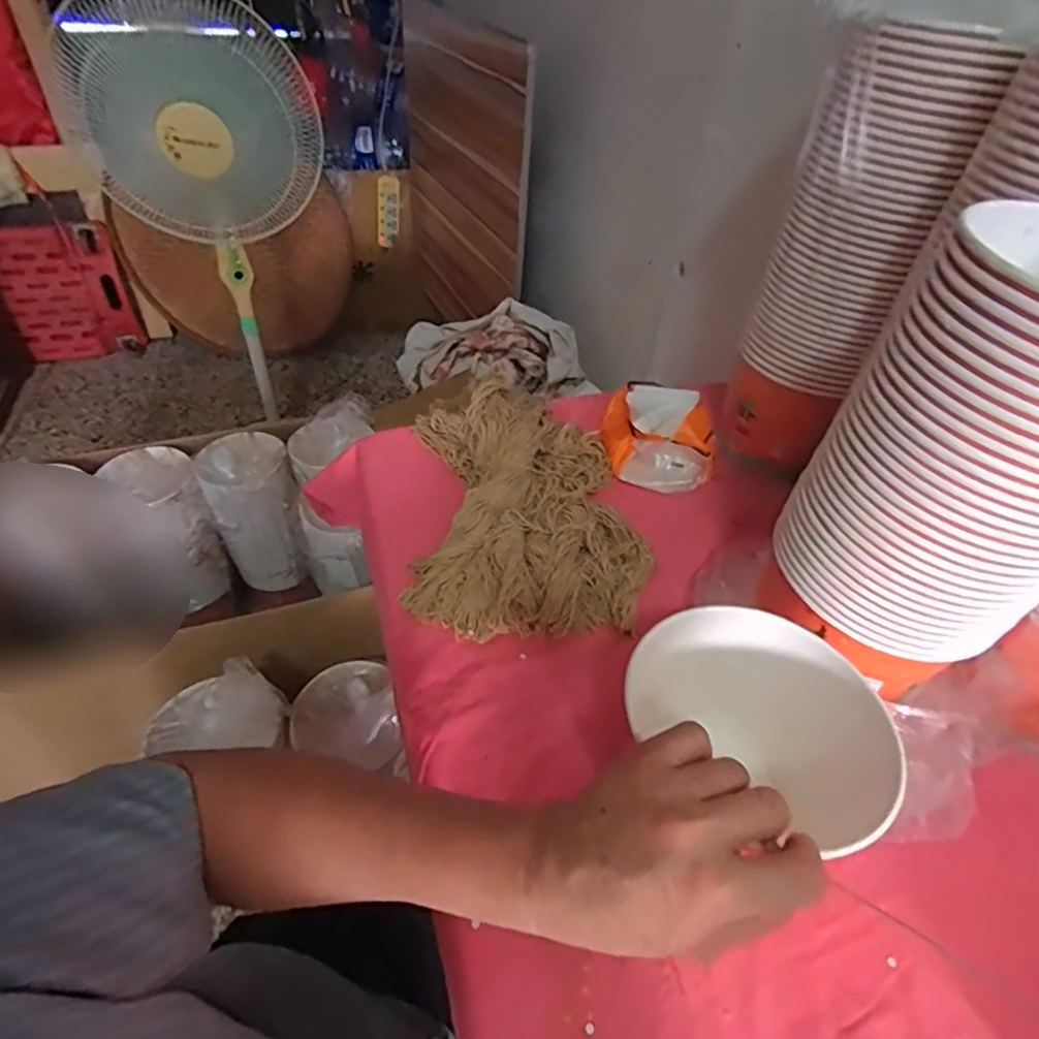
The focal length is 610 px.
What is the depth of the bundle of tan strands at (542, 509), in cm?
65.5
